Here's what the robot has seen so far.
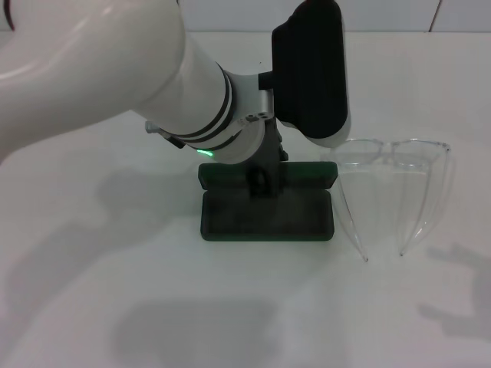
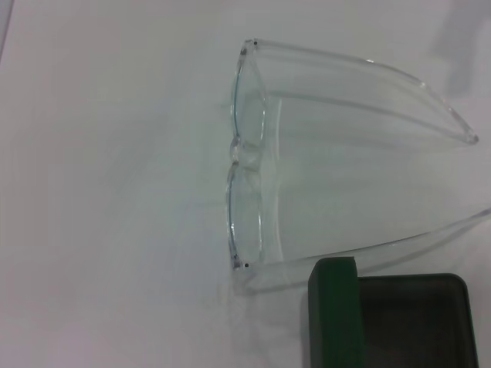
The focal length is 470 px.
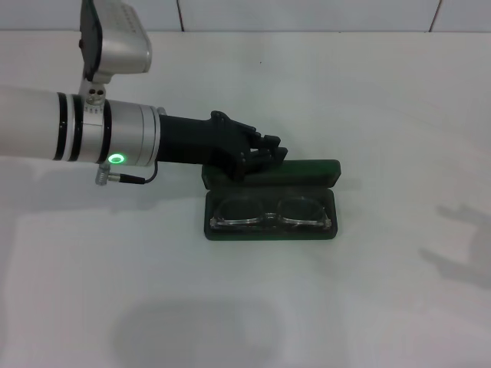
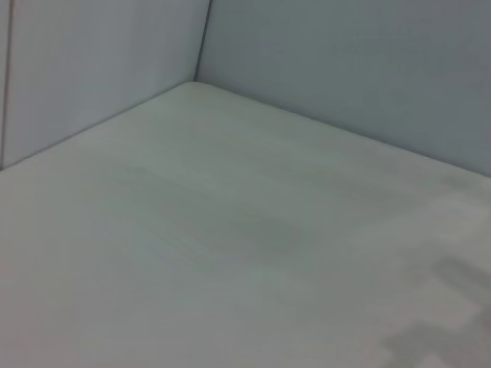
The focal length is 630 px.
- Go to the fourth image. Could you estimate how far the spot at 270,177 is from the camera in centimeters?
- 62.1 cm.
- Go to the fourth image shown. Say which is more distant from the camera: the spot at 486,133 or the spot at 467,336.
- The spot at 486,133.
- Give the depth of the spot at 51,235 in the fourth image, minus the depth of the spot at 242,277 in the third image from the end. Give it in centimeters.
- 14.1 cm.
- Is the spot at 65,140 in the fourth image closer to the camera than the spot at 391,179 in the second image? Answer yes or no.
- No.
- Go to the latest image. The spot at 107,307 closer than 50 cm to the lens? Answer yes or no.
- Yes.
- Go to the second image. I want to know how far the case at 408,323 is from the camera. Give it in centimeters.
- 25.5 cm.
